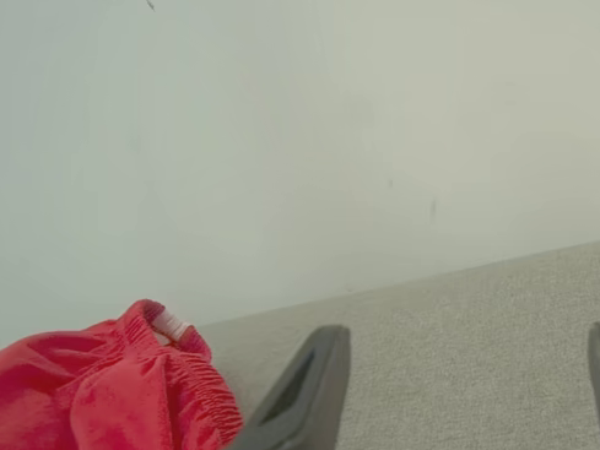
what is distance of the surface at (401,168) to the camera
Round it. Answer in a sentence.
The surface at (401,168) appears at a camera distance of 0.57 metres.

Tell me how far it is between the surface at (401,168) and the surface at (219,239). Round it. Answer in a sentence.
From the surface at (401,168) to the surface at (219,239) it is 0.20 metres.

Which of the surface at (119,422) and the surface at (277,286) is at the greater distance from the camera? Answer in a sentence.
Of the two, the surface at (119,422) and the surface at (277,286), the farther is the surface at (277,286).

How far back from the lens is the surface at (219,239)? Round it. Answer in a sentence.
The distance between the camera and the surface at (219,239) comes out to 0.66 metres.

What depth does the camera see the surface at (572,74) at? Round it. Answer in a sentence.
The surface at (572,74) sits 0.49 metres from the camera.

